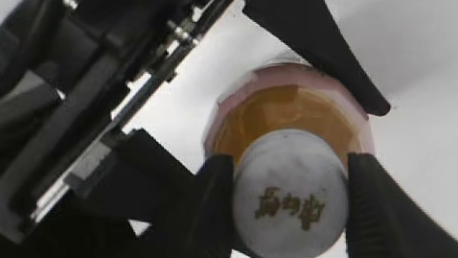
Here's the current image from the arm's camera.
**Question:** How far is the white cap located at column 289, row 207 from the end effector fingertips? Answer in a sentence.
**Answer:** The distance from the fingertips to the white cap located at column 289, row 207 is 0.015 m.

